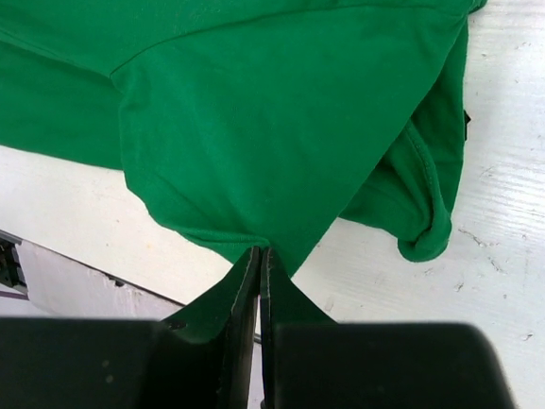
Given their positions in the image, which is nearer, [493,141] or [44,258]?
[493,141]

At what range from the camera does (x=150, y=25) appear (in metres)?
0.25

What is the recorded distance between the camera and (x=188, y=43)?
0.795ft

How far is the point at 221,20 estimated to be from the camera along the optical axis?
0.23m

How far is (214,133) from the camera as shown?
23.1 cm

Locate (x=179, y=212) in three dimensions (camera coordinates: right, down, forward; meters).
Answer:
(-0.061, 0.005, 0.243)

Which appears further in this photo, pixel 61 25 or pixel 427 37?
pixel 61 25

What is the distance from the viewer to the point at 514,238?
215 mm

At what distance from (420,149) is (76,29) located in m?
0.26

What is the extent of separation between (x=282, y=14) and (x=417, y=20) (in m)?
0.07

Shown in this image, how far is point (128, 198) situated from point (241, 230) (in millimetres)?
173

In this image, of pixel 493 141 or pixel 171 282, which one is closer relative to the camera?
pixel 493 141

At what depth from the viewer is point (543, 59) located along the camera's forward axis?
0.18 meters

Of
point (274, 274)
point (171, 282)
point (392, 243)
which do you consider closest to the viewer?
point (274, 274)

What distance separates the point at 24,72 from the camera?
13.60 inches

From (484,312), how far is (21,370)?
267mm

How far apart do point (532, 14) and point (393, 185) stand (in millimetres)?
105

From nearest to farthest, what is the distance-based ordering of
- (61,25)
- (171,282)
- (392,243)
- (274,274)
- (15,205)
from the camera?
(274,274) → (392,243) → (61,25) → (171,282) → (15,205)

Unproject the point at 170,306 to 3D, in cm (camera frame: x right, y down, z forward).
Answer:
(-10.2, 10.2, 36.8)

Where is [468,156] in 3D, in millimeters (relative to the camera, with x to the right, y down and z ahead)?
(113, -28, 212)

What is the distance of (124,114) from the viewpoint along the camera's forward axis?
10.88 inches

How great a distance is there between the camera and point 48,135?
14.02 inches

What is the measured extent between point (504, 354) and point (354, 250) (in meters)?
0.12
